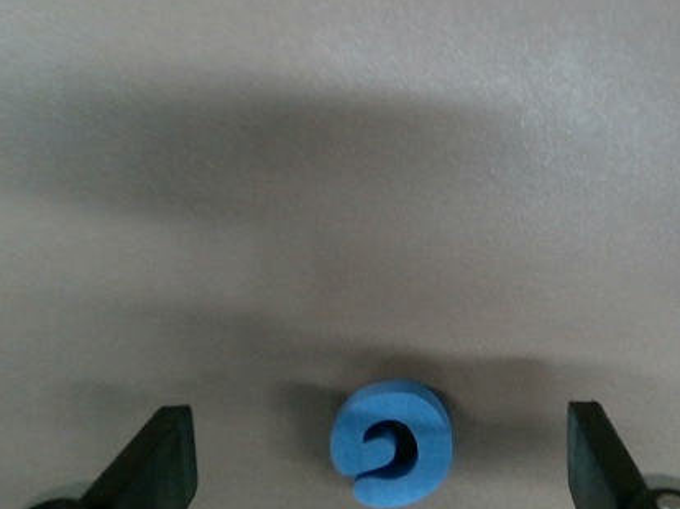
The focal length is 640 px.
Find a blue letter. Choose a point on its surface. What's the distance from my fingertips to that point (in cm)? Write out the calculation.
Where the fingertips would meet: at (382, 414), depth ≈ 16.4 cm
Blue letter: at (391, 445), depth ≈ 16.6 cm
Forward = object depth - fingertip depth = 16.6 - 16.4 = 0.2 cm
Right of the fingertips ≈ 0.2 cm
Down from the fingertips ≈ 0.9 cm
Distance = √(forward² + right² + down²) = √(0.2² + 0.2² + 0.9²) = 0.9 cm
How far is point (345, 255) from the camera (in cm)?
16.7
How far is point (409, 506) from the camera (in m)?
0.173
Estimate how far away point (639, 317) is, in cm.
17.1
